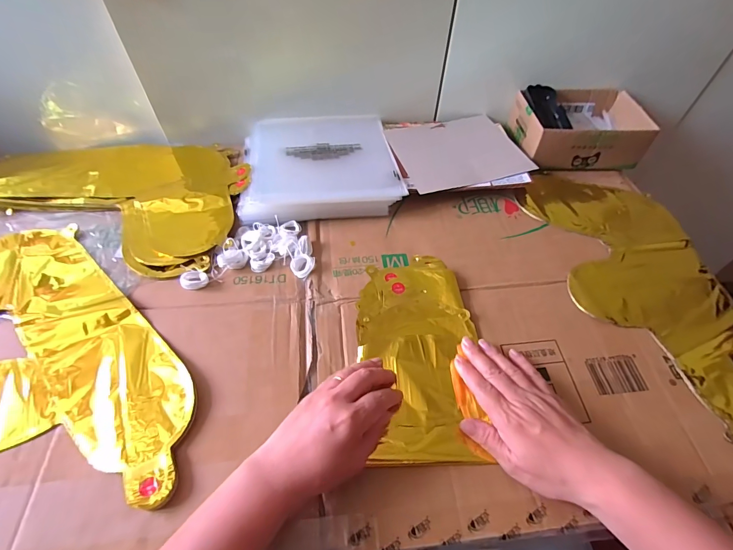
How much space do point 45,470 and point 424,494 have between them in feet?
1.13

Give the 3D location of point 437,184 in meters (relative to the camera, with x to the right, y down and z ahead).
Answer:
(0.106, -0.135, 0.565)

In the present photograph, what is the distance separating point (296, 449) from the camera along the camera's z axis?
29.9 centimetres

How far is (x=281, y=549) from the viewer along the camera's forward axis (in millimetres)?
315

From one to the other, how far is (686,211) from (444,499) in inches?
51.54

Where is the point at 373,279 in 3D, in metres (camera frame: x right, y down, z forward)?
(0.008, 0.005, 0.460)

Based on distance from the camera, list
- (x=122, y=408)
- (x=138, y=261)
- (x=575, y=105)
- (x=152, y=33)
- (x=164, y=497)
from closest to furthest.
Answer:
1. (x=164, y=497)
2. (x=122, y=408)
3. (x=138, y=261)
4. (x=152, y=33)
5. (x=575, y=105)

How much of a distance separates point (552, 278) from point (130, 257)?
533 mm

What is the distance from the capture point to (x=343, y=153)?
0.59 m

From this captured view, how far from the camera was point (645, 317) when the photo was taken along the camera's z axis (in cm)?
44.9

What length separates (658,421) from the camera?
0.38 m

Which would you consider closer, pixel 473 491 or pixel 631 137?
pixel 473 491

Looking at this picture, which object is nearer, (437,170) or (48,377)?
(48,377)

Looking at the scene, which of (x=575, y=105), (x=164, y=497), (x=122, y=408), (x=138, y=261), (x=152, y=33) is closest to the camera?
(x=164, y=497)

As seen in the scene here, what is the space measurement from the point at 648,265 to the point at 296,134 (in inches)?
21.42

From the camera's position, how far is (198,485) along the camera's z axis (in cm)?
33.5

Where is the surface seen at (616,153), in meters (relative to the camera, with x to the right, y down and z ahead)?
(0.395, -0.192, 0.596)

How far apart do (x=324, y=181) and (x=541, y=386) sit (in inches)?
15.00

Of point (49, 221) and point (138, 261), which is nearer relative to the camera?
point (138, 261)

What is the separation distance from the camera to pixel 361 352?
405 millimetres

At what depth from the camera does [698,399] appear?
395 millimetres

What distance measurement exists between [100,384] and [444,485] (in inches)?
13.67

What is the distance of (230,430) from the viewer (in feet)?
1.19
